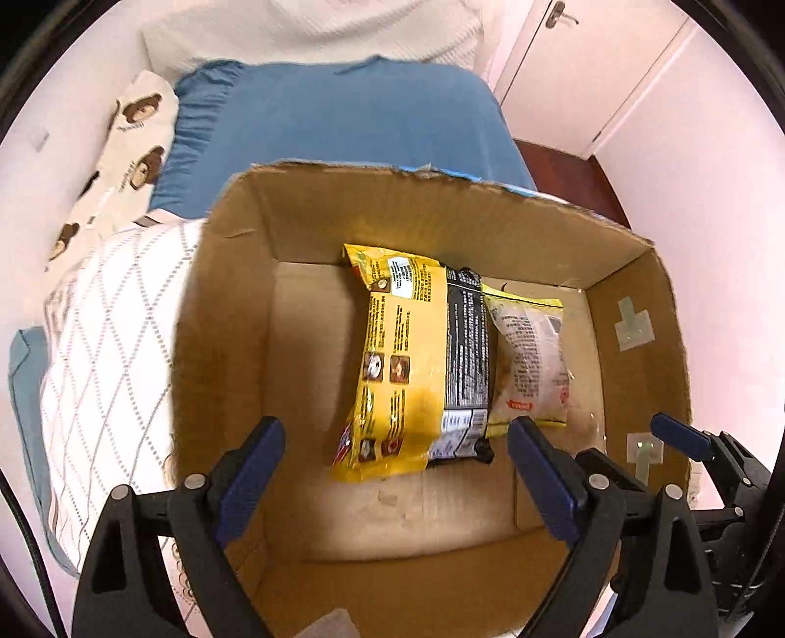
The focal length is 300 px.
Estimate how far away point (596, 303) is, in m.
0.270
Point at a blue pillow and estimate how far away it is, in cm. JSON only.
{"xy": [377, 109], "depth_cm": 77.0}
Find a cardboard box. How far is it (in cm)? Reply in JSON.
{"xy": [440, 550], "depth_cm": 18.8}
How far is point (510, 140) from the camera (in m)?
0.834
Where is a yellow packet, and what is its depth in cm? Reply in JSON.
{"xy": [421, 404], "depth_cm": 18.6}
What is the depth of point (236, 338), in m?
0.156
